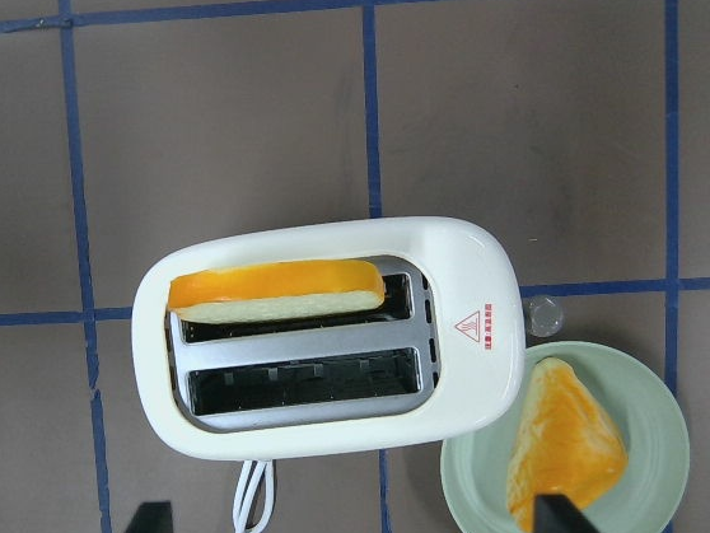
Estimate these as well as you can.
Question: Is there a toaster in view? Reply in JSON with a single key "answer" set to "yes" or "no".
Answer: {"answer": "yes"}

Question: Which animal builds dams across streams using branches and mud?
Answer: The beaver

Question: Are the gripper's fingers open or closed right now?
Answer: Open

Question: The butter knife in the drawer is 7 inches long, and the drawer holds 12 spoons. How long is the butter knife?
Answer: 7 inches

Question: Is the spot at <542, 317> less than 200 mm from where the fingers end? Reply YES or NO.
Answer: NO

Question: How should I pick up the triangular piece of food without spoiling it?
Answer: Gently, without squeezing hard

